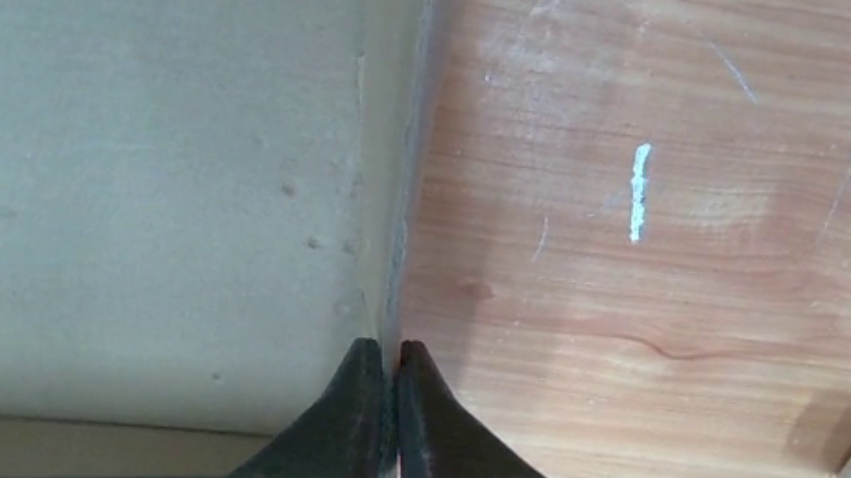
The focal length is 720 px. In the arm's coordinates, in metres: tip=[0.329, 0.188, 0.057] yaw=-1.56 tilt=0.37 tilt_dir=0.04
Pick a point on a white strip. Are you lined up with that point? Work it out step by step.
White strip: at (647, 146)
Where the gripper would land: (373, 272)
Gap right in the picture ~ 0.065 m
Gap up in the picture ~ 0.031 m
Picture right, in the arm's axes = (cos(yaw), sin(yaw)) = (cos(-1.56), sin(-1.56)) = (0.011, -1.000)
Picture up, in the arm's axes = (-sin(yaw), cos(yaw)) = (1.000, 0.011)
Move = gap right * picture right + gap up * picture up = 0.065 * (0.011, -1.000) + 0.031 * (1.000, 0.011) = (0.032, -0.065) m
Target = tip + move = (0.329, 0.188) + (0.032, -0.065) = (0.361, 0.123) m
Length of the move = sqrt(0.032**2 + (-0.065)**2) = 0.072 m
Lined up (within 0.02 m)? 0.072 >= 0.02, so no
